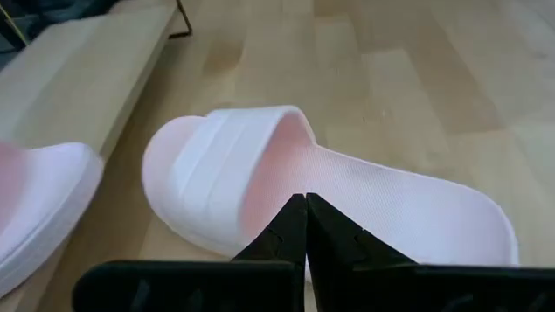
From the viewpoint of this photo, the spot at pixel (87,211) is 24 cm away.
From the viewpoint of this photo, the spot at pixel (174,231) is 20 cm away.
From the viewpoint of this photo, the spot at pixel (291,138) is 20 cm away.
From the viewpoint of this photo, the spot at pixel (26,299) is 15 cm away.
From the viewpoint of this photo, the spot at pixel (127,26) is 37 cm away.
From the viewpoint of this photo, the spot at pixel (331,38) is 35 cm away.
